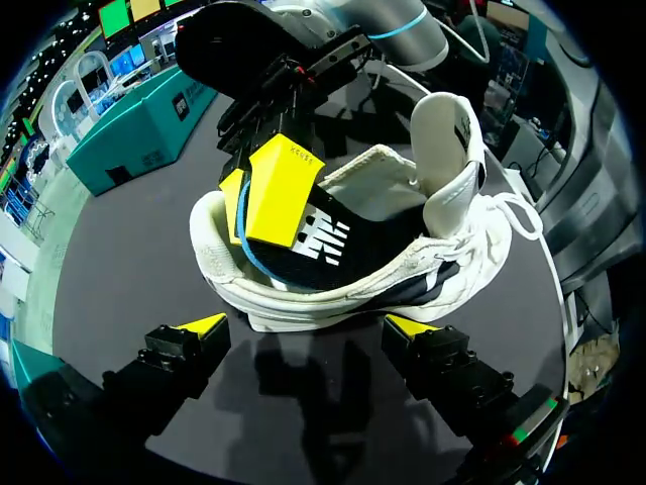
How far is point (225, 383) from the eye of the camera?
0.15m

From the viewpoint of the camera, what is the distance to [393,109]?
37.0 cm

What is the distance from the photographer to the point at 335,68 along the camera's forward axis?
0.09 metres

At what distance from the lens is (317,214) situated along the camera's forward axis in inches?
4.16

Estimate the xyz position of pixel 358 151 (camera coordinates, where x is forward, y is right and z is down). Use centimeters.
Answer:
(29.3, 6.4, -13.5)

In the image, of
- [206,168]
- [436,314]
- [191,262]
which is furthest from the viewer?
[206,168]

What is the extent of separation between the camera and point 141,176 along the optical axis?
0.31 meters

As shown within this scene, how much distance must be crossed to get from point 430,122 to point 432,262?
7.4 cm

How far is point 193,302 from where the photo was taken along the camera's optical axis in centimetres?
19.1

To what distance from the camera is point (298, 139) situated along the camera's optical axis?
77 mm

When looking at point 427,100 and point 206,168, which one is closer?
point 427,100

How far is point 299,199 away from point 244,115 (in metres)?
0.09

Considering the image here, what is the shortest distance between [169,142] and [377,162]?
360 millimetres

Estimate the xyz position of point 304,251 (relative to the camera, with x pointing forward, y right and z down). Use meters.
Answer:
(0.097, -0.005, 0.004)

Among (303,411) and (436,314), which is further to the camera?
(436,314)

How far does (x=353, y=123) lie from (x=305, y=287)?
33.9 centimetres

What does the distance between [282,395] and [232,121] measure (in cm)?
22.3

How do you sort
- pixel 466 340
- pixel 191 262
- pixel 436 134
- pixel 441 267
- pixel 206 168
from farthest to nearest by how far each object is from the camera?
1. pixel 206 168
2. pixel 191 262
3. pixel 441 267
4. pixel 436 134
5. pixel 466 340

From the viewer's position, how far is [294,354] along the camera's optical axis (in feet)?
0.55

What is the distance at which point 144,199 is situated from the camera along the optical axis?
27.2 cm

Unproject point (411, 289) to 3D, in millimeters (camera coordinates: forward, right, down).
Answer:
(122, 59, 30)

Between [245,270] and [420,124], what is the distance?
12.1 cm

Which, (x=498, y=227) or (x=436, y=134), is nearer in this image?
(x=436, y=134)
